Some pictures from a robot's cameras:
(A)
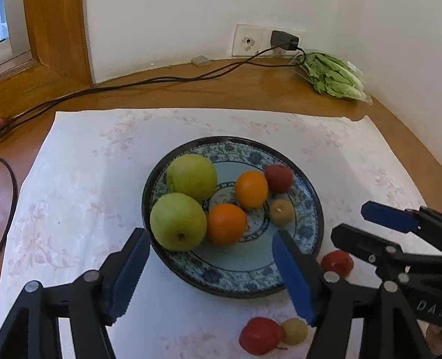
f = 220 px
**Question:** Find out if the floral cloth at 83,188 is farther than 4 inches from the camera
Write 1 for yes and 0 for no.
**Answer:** 1

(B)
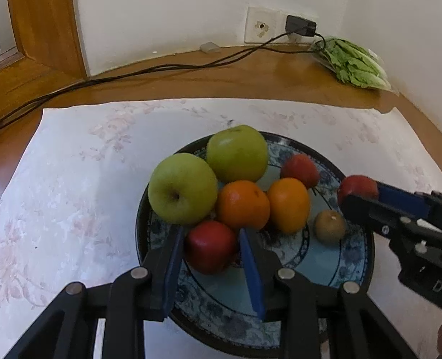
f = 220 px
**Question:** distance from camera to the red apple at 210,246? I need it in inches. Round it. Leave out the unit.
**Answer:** 4

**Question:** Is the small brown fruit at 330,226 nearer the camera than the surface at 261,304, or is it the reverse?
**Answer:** surface at 261,304

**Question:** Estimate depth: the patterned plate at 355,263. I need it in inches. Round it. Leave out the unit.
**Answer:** 5

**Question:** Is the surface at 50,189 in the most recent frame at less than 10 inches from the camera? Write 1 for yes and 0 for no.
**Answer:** 1

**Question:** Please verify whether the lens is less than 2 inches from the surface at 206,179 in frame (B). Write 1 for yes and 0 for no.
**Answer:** 0

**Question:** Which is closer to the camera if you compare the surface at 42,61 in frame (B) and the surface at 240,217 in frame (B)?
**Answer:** surface at 240,217 in frame (B)

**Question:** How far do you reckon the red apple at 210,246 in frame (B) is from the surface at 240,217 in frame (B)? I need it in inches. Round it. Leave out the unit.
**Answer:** 1

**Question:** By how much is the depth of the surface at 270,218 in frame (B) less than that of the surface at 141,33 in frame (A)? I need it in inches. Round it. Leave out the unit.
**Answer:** 7

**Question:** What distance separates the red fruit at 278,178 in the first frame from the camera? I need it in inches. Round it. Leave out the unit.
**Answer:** 8

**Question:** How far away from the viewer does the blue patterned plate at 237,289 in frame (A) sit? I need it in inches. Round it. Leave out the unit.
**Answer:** 6

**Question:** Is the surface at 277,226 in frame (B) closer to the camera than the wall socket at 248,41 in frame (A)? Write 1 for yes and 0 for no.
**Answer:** 1

